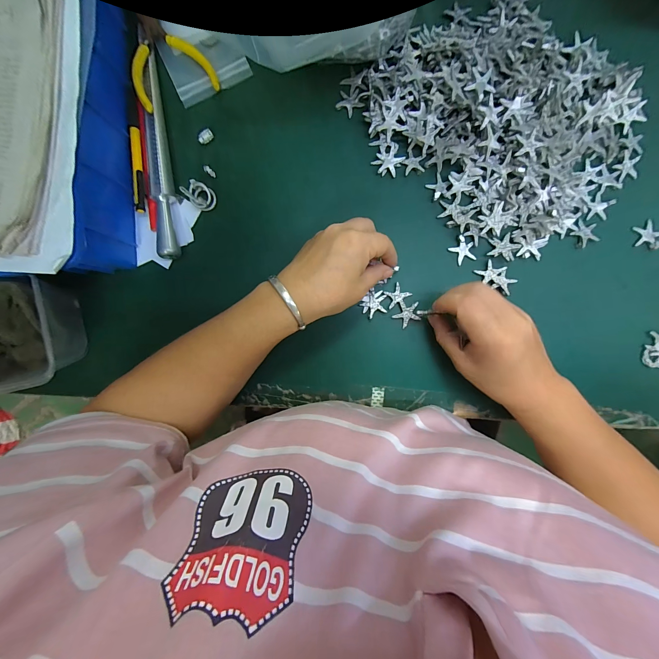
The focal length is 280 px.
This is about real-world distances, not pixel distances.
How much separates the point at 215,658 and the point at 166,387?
16.3cm

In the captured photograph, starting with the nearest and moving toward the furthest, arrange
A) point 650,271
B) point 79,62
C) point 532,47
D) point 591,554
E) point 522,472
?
1. point 591,554
2. point 522,472
3. point 79,62
4. point 532,47
5. point 650,271

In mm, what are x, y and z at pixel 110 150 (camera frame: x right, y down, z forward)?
(-205, -167, 264)

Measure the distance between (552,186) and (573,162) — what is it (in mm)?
39

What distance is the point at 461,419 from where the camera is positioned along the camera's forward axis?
0.992 ft

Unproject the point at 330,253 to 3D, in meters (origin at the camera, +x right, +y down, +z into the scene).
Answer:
(0.001, -0.061, 0.225)

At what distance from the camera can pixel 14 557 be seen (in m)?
0.102

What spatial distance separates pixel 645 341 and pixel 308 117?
16.60 inches

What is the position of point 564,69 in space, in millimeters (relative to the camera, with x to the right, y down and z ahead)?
(228, -252, 274)

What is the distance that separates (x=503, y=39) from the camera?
0.271 metres

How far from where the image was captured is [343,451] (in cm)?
17.7

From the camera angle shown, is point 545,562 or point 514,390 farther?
point 514,390

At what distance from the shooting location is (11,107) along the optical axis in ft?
0.672

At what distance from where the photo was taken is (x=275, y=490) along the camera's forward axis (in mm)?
143

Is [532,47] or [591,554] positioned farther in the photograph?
[532,47]

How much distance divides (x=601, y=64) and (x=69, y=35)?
475mm

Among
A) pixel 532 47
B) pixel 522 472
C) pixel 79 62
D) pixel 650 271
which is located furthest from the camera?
pixel 650 271

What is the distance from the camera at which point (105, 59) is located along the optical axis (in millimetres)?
264

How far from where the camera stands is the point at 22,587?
99mm

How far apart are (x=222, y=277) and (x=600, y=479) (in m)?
0.388

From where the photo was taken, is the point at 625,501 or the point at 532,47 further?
the point at 532,47

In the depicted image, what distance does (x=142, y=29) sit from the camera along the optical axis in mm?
277

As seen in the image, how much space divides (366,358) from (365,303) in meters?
0.059
